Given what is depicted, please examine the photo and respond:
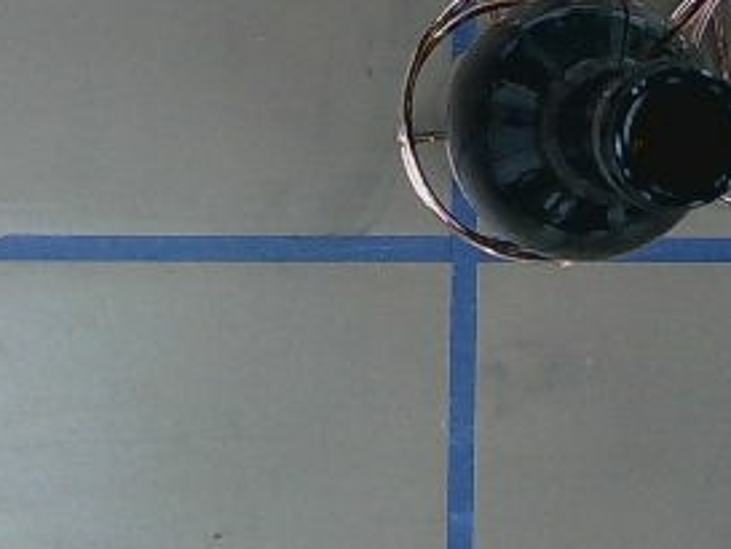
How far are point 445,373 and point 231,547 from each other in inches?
4.11

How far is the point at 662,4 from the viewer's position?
46.8 cm

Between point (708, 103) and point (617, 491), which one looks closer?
point (708, 103)

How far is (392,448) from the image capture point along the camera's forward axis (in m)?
0.484

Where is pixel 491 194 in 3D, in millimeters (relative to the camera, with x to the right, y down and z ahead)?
(34, -22, 334)

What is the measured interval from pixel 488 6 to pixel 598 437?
171 mm

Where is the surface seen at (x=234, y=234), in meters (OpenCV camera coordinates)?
(-0.050, -0.016, 0.478)

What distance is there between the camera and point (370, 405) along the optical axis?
1.583 ft

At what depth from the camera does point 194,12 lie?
472 mm

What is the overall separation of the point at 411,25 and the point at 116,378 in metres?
0.175

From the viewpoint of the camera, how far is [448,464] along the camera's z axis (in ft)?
1.586

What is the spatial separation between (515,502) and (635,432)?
0.054 m

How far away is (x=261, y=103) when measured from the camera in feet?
1.555

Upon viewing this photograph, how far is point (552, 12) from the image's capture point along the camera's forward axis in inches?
12.65

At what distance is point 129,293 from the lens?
0.481 metres

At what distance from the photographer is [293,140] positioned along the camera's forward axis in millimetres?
475

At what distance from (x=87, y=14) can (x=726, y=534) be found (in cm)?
31.7

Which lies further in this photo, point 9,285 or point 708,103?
point 9,285

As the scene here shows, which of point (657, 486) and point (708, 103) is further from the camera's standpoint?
point (657, 486)

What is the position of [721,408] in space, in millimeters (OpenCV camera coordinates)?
(139, 52, 479)

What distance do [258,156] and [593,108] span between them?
0.780 ft
